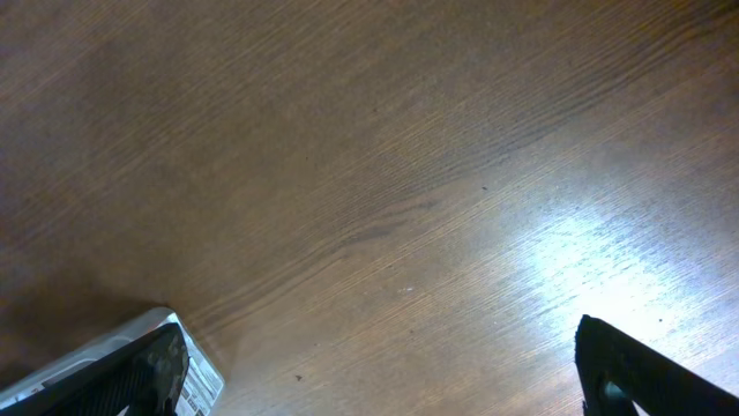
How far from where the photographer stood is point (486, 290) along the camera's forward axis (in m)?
0.36

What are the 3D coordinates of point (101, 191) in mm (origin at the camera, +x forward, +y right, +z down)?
(347, -248, -14)

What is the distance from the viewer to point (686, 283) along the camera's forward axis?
13.99 inches

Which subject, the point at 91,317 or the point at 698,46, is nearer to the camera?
the point at 698,46

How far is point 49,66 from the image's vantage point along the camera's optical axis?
0.33 m

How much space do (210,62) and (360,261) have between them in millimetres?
221

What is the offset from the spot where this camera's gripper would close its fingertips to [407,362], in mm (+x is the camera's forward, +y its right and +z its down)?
(282, 41, 122)

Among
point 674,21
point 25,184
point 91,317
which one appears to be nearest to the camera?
point 674,21

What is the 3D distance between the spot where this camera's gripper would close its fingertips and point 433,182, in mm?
258

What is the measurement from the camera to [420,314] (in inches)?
14.40

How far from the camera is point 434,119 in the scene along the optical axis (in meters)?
0.33

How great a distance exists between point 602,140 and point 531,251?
0.380ft

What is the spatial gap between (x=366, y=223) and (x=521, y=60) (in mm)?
194

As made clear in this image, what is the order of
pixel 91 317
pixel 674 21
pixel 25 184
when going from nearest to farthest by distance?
pixel 674 21, pixel 25 184, pixel 91 317

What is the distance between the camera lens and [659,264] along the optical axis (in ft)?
1.15

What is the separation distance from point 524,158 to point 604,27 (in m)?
0.12

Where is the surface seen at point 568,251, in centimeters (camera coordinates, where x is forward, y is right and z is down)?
(35.0, 19.0, 4.2)

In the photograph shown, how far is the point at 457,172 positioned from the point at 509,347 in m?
0.18

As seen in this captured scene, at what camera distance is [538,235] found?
34.8 centimetres

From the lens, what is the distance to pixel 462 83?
12.66 inches

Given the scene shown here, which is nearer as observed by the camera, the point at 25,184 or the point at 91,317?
the point at 25,184

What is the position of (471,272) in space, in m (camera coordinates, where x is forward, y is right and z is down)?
(0.356, 0.100, 0.062)

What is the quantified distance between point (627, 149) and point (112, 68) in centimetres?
46.0

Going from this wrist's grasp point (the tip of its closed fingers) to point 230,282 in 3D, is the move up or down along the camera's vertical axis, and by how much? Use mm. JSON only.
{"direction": "down", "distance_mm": 39}

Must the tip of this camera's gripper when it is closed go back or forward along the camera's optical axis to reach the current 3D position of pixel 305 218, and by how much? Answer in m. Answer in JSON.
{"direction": "forward", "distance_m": 0.253}

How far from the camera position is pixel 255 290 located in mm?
363

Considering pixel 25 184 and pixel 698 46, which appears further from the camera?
pixel 25 184
